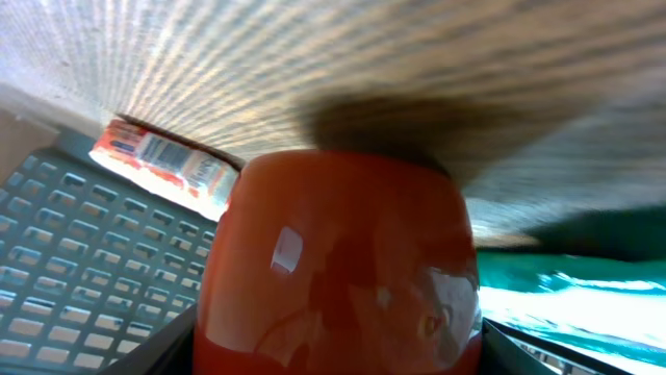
**Distance of the spot at <28, 333> from the lens (centimetres)?**
35.4

**Please tell me the depth of the spot at <504, 77> as seen from the camera. I need it in centimetres.**
4.2

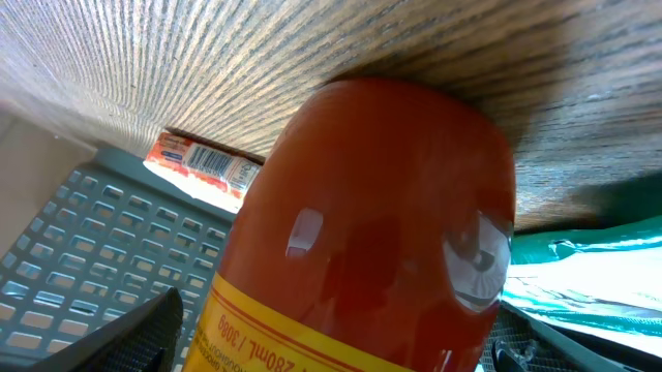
**Distance of the spot at <641, 164> from the lens (centimetres)?**
6.3

**Please tell me the depth of the spot at <242, 182> as seen from the camera. I need it in centimetres.**
17.7

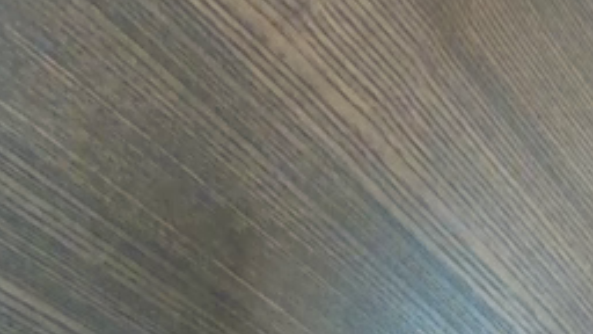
**Distance of the spot at <218, 221> from the lens (centimetres)?**
21.4

**Please tell me the depth of the spot at <348, 1> as seen from the camera. I need it in centimetres.**
22.2

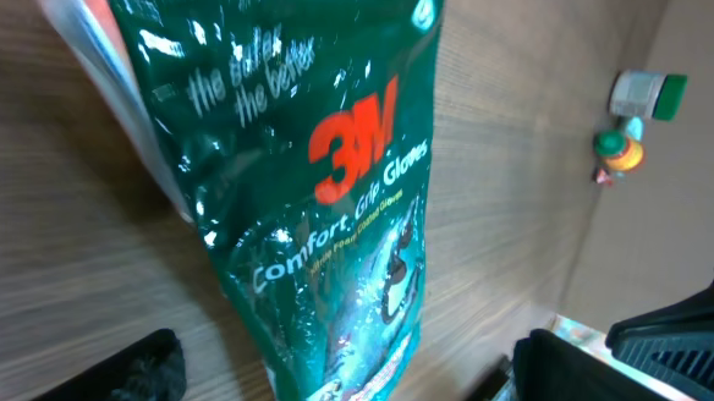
**Distance of the spot at <94, 71> from the lens (centimetres)?**
9.7

**Please tell me the depth of the spot at <61, 153> as seen from the camera. I need it in centimetres.**
10.6

